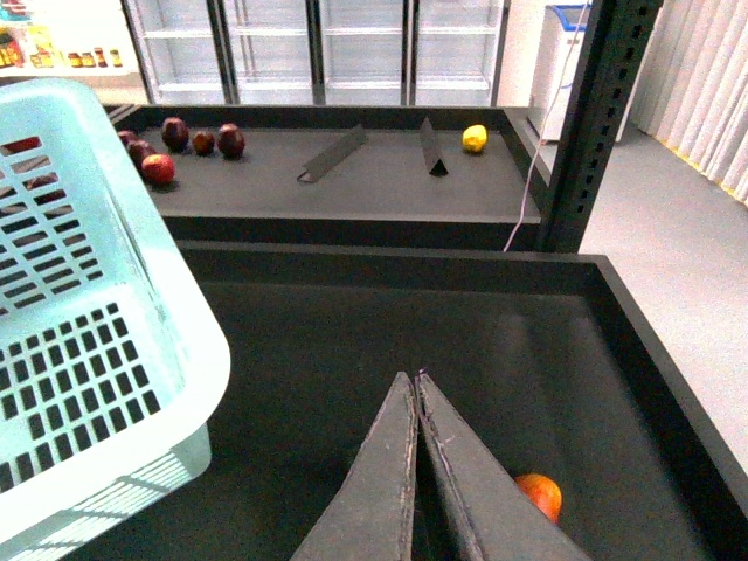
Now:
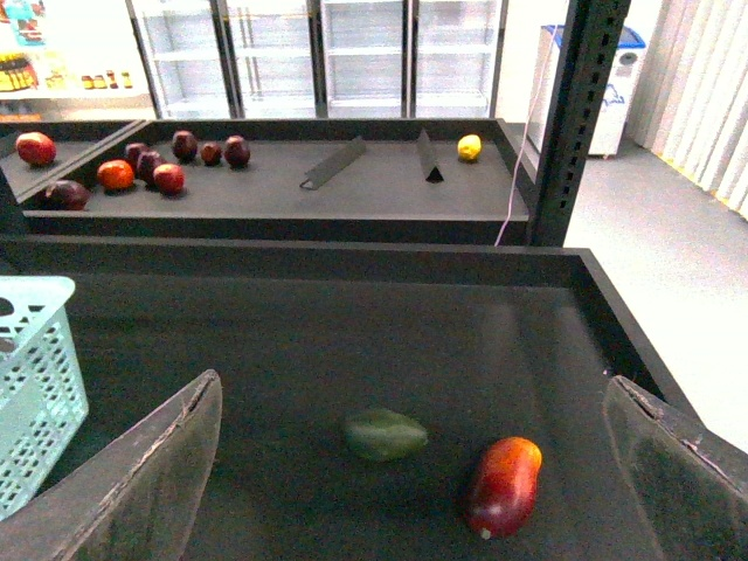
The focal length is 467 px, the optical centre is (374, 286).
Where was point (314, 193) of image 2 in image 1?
[313, 187]
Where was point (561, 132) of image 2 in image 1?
[580, 133]
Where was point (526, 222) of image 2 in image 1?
[538, 225]
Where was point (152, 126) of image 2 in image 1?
[141, 112]
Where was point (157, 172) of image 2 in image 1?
[145, 163]
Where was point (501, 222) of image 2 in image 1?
[512, 225]
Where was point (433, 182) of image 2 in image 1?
[436, 176]
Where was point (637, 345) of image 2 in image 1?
[661, 366]
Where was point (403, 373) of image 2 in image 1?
hidden
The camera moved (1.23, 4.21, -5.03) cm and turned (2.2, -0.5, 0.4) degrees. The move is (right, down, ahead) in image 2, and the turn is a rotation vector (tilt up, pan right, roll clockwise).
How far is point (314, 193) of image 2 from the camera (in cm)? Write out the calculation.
In image 1: (313, 187)
Lens distortion: small
Corrected for the turn = (313, 187) rotated by (-2.2, 0.5, -0.4) degrees = (317, 206)
Disparity in y = 206 − 193 = 13 px
Pixels from centre = 206 − 286 = -80 px
Depth = (focal length × move down − pixels from centre × move ahead) ÷ disparity = (467 × 4.21 − (-80) × (-5.03)) ÷ 13 = (1966.07 − 402.4) ÷ 13 = 1563.67 ÷ 13 = 120.3 cm
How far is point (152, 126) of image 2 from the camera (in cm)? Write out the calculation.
In image 1: (141, 112)
Lens distortion: small
Corrected for the turn = (141, 112) rotated by (-2.2, 0.5, -0.4) degrees = (148, 134)
Disparity in y = 134 − 126 = 8 px, too small to triangulate
Depth by eye ≈ 152.3 cm
